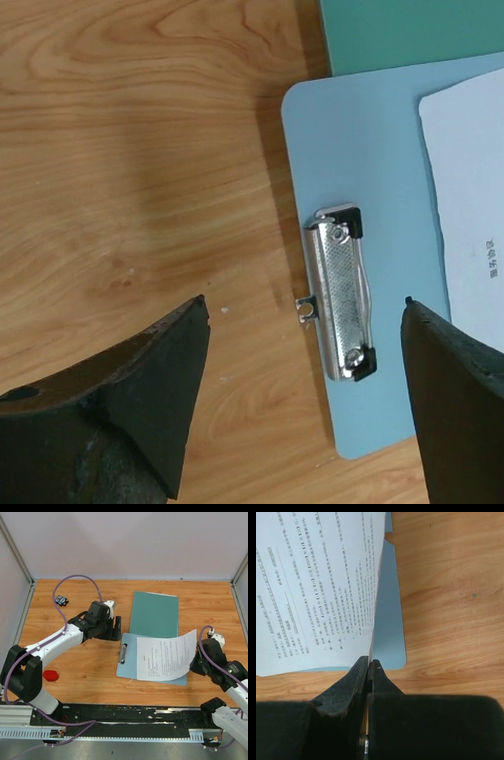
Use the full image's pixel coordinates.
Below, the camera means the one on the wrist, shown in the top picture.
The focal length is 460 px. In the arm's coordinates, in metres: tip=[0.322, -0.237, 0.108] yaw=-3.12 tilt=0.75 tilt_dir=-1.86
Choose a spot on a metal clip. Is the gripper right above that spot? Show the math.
Metal clip: pixel (340, 293)
Going straight down, the gripper lands at: (255, 256)
Error right in the image ≈ 0.042 m
Error up in the image ≈ -0.017 m
Image right, in the arm's axes = (cos(yaw), sin(yaw)) = (cos(-3.12), sin(-3.12)) = (-1.000, -0.022)
Image up, in the arm's axes = (-sin(yaw), cos(yaw)) = (0.022, -1.000)
Move = error right * image right + error up * image up = 0.042 * (-1.000, -0.022) + (-0.017) * (0.022, -1.000) = (-0.042, 0.016) m
Target = tip + move = (0.322, -0.237) + (-0.042, 0.016) = (0.280, -0.221) m
Distance to move = sqrt((-0.042)^2 + 0.016^2) = 0.045 m
Lined up (within 0.02 m)? 0.045 >= 0.02, so no
